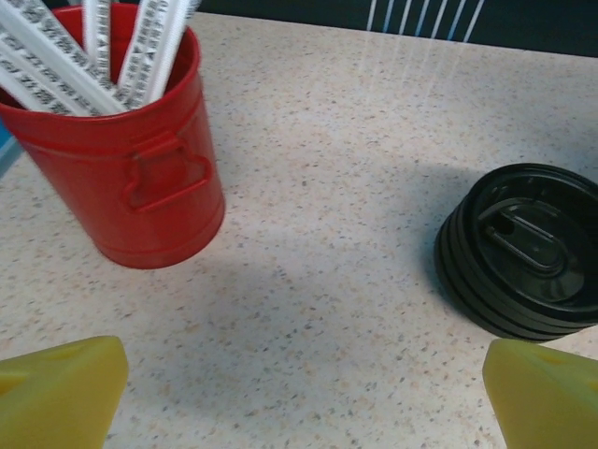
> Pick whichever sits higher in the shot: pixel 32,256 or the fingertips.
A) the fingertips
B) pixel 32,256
B
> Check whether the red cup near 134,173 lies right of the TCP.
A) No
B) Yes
A
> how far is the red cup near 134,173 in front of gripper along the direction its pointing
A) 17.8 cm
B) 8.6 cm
B
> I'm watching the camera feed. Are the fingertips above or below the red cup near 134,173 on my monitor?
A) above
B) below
B
